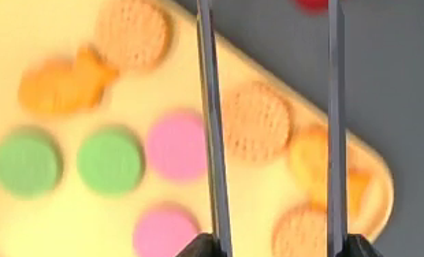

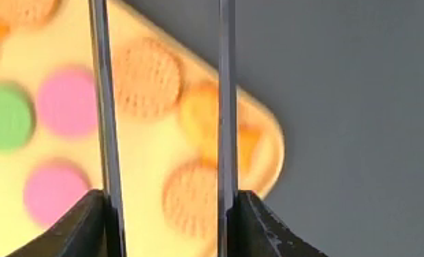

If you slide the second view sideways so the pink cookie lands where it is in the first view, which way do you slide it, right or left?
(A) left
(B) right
B
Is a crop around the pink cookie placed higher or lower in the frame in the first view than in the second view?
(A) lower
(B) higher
A
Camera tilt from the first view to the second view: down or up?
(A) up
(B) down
B
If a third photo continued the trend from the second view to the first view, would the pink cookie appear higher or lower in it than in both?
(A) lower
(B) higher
A
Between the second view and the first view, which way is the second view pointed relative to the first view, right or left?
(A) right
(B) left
A
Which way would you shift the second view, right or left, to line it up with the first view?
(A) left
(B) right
B
